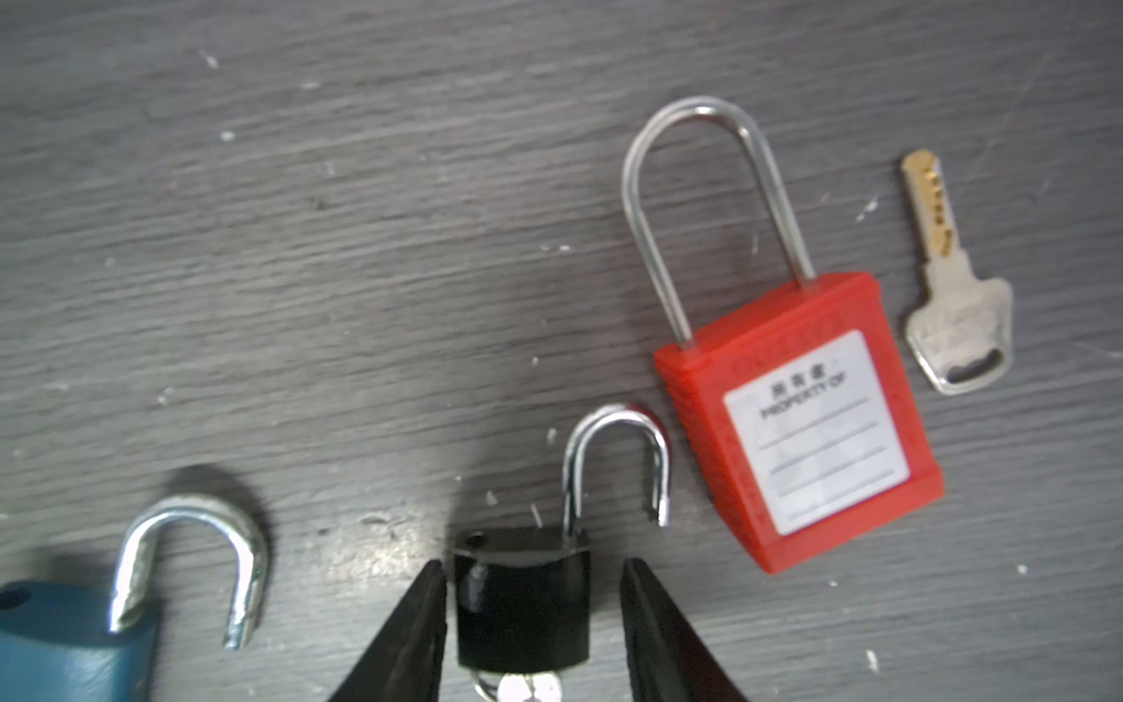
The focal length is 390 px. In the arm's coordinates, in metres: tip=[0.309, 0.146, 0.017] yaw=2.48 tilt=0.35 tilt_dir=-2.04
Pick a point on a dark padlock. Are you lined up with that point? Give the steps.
Dark padlock: pixel (520, 571)
Where the gripper would land: (531, 580)
Error right in the picture ≈ -0.002 m
Error up in the picture ≈ 0.007 m
Picture right, in the arm's axes = (cos(yaw), sin(yaw)) = (cos(2.48), sin(2.48)) = (-0.789, 0.614)
Picture up, in the arm's axes = (-sin(yaw), cos(yaw)) = (-0.614, -0.789)
Move = error right × picture right + error up × picture up = -0.002 × (-0.789, 0.614) + 0.007 × (-0.614, -0.789) = (-0.003, -0.007) m
Target = tip + move = (0.309, 0.146) + (-0.003, -0.007) = (0.306, 0.139) m
Length of the move = √((-0.003)² + (-0.007)²) = 0.008 m
Lined up (within 0.02 m)? 0.008 < 0.02, so yes
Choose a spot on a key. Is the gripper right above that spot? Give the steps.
Key: pixel (957, 330)
Where the gripper would land: (531, 580)
Error right in the picture ≈ 0.098 m
Error up in the picture ≈ 0.057 m
Picture right, in the arm's axes = (cos(yaw), sin(yaw)) = (cos(2.48), sin(2.48)) = (-0.789, 0.614)
Picture up, in the arm's axes = (-sin(yaw), cos(yaw)) = (-0.614, -0.789)
Move = error right × picture right + error up × picture up = 0.098 × (-0.789, 0.614) + 0.057 × (-0.614, -0.789) = (-0.112, 0.015) m
Target = tip + move = (0.309, 0.146) + (-0.112, 0.015) = (0.197, 0.161) m
Length of the move = √((-0.112)² + 0.015²) = 0.113 m
Lined up (within 0.02 m)? 0.113 ≥ 0.02, so no
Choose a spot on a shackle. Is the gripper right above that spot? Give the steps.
Shackle: pixel (696, 108)
Where the gripper would land: (531, 580)
Error right in the picture ≈ 0.034 m
Error up in the picture ≈ 0.100 m
Picture right, in the arm's axes = (cos(yaw), sin(yaw)) = (cos(2.48), sin(2.48)) = (-0.789, 0.614)
Picture up, in the arm's axes = (-sin(yaw), cos(yaw)) = (-0.614, -0.789)
Move = error right × picture right + error up × picture up = 0.034 × (-0.789, 0.614) + 0.100 × (-0.614, -0.789) = (-0.088, -0.058) m
Target = tip + move = (0.309, 0.146) + (-0.088, -0.058) = (0.221, 0.088) m
Length of the move = √((-0.088)² + (-0.058)²) = 0.105 m
Lined up (within 0.02 m)? 0.105 ≥ 0.02, so no
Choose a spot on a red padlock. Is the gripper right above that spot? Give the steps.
Red padlock: pixel (785, 381)
Where the gripper would land: (531, 580)
Error right in the picture ≈ 0.049 m
Error up in the picture ≈ 0.048 m
Picture right, in the arm's axes = (cos(yaw), sin(yaw)) = (cos(2.48), sin(2.48)) = (-0.789, 0.614)
Picture up, in the arm's axes = (-sin(yaw), cos(yaw)) = (-0.614, -0.789)
Move = error right × picture right + error up × picture up = 0.049 × (-0.789, 0.614) + 0.048 × (-0.614, -0.789) = (-0.068, -0.008) m
Target = tip + move = (0.309, 0.146) + (-0.068, -0.008) = (0.241, 0.138) m
Length of the move = √((-0.068)² + (-0.008)²) = 0.068 m
Lined up (within 0.02 m)? 0.068 ≥ 0.02, so no
